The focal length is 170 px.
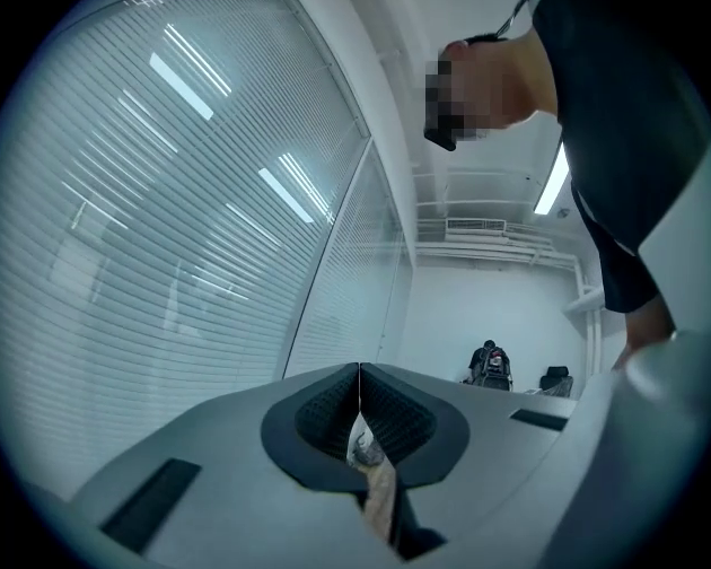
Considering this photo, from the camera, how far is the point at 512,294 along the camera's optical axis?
7.228 ft

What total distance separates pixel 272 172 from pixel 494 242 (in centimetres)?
282.4

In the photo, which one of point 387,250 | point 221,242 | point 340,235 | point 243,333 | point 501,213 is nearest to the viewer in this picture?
point 221,242

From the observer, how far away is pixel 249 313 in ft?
1.386

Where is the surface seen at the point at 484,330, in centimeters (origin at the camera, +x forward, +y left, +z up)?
(215.5, -193.9, -69.6)

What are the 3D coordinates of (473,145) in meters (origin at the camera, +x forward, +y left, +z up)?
(1.453, -1.425, 1.692)

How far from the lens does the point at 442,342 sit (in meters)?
2.265

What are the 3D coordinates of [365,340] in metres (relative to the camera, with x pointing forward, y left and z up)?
(1.147, -0.066, -0.388)

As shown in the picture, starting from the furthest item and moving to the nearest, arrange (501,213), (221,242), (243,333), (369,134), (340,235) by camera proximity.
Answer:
(501,213)
(369,134)
(340,235)
(243,333)
(221,242)

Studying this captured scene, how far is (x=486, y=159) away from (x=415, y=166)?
0.976 m

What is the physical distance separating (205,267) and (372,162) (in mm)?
1154

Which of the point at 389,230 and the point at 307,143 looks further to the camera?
the point at 389,230

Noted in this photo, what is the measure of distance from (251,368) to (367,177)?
111.4 centimetres

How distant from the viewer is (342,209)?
0.751 meters

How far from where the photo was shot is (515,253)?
203.2cm

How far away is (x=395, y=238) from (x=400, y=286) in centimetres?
57.3

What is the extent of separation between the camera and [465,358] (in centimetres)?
208.7

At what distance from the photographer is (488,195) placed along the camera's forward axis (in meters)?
1.996

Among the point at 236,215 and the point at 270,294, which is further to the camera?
the point at 270,294

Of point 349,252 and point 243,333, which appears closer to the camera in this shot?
point 243,333

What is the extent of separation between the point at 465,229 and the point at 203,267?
277.3 cm

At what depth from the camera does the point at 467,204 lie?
7.424 feet

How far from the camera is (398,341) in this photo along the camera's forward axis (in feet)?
7.251
